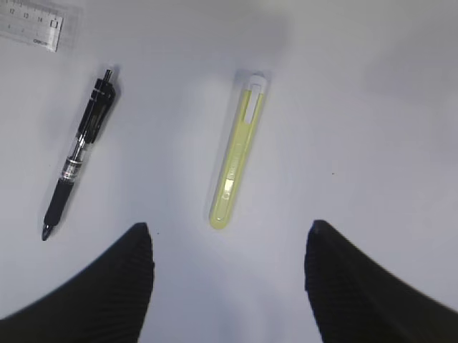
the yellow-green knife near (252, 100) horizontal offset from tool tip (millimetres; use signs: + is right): 22
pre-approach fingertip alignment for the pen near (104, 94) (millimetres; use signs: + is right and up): (-89, 7)
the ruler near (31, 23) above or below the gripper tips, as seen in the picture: above
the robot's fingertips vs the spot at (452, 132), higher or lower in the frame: lower
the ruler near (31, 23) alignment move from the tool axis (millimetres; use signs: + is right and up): (-137, 56)
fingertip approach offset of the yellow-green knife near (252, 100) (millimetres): 159
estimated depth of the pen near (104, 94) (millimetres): 264
